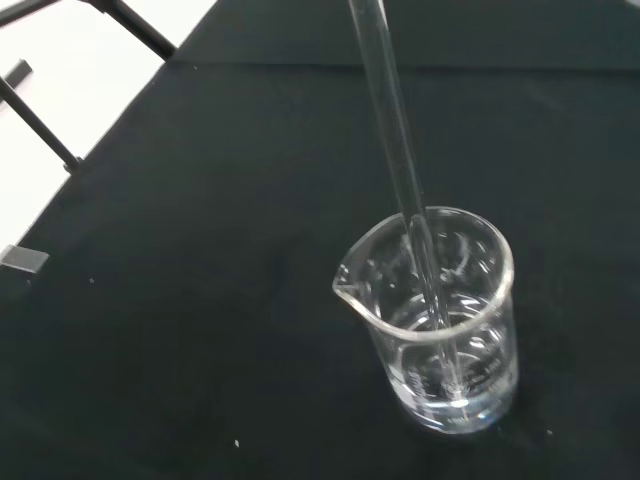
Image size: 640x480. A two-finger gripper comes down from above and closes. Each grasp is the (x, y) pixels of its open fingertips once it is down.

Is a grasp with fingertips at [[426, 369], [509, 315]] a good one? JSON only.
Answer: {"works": false, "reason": "too_narrow"}

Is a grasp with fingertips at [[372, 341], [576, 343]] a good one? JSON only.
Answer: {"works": false, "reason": "finger_hits_object"}

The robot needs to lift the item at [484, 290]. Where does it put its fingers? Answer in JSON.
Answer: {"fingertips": [[331, 329], [532, 283]]}

